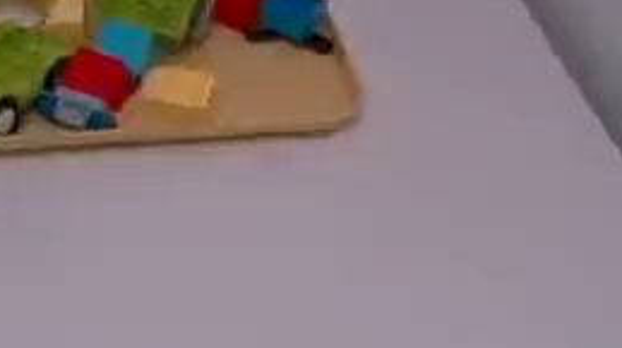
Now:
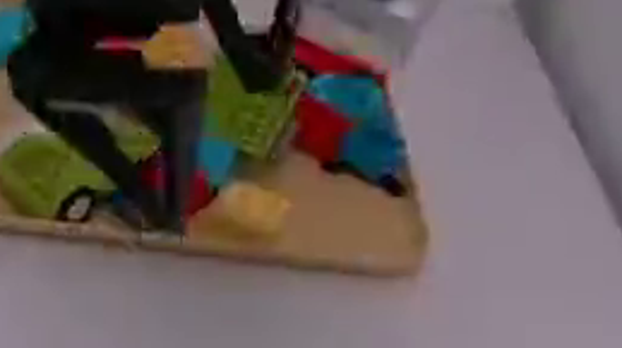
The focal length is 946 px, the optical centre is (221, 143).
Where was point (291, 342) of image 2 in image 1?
[239, 212]
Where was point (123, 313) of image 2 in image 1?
[68, 214]
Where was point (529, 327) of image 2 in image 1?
[473, 156]
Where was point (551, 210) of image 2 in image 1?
[481, 39]
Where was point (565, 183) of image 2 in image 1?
[492, 11]
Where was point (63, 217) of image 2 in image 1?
out of view
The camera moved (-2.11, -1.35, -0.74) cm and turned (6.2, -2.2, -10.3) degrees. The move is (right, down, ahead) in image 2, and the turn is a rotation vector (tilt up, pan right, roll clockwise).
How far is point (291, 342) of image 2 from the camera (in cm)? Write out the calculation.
Match in image 1: (239, 212)
Lens distortion: small
Without the rotation = (239, 212) rotated by (-6.2, 2.2, 10.3) degrees = (254, 321)
Disparity in x = 254 - 291 = -37 px
Pixels from centre = 254 - 221 = 33 px
Depth = (focal length * move right - pixels from centre * move ahead) / disparity = (946 * (-2.11) - 33 * (-0.74)) / (-37) = (-1996.06 - (-24.42)) / (-37) = -1971.64 / (-37) = 53.3 cm
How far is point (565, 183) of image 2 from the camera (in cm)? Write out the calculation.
Match in image 1: (492, 11)
Lens distortion: small
Without the rotation = (492, 11) rotated by (-6.2, 2.2, 10.3) degrees = (540, 167)
Disparity in x = 540 - 565 = -25 px
Pixels from centre = 540 - 221 = 319 px
Depth = (focal length * move right - pixels from centre * move ahead) / disparity = (946 * (-2.11) - 319 * (-0.74)) / (-25) = (-1996.06 - (-236.06)) / (-25) = -1760 / (-25) = 70.4 cm
